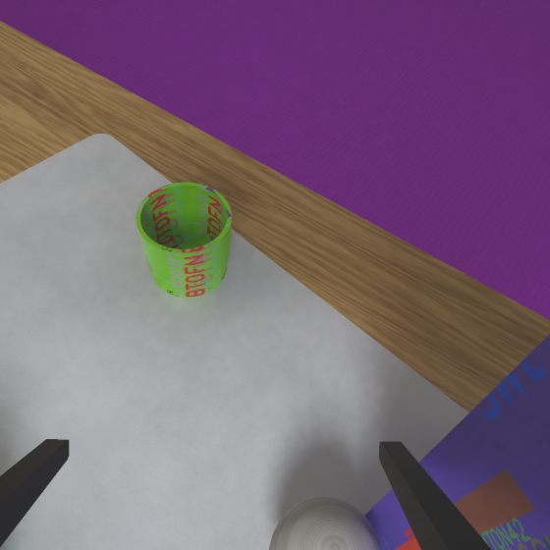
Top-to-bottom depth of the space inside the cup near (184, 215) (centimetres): 3.6 centimeters
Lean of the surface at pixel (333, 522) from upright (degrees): 66°
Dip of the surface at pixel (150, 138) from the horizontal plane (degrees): 0°
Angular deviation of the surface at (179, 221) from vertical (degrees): 4°
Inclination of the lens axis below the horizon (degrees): 54°
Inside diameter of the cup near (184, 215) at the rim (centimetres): 4.3 centimeters
